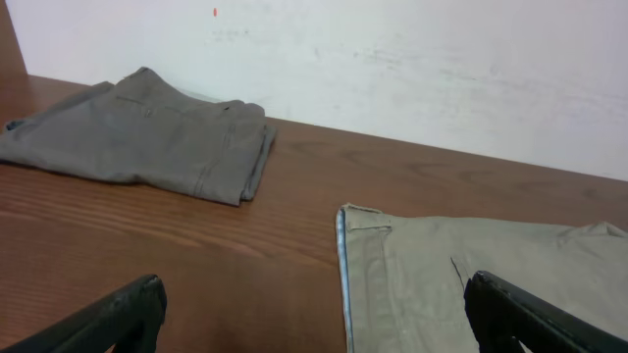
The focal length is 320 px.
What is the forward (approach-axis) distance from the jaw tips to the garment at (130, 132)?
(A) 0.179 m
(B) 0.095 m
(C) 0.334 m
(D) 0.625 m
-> (C) 0.334 m
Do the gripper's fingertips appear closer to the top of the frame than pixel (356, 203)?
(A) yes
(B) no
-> (B) no
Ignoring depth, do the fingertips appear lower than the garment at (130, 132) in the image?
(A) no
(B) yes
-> (B) yes
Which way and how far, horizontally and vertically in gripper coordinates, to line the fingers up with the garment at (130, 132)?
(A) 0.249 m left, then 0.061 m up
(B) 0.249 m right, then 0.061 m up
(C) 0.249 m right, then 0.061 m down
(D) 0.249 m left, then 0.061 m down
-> (D) 0.249 m left, then 0.061 m down
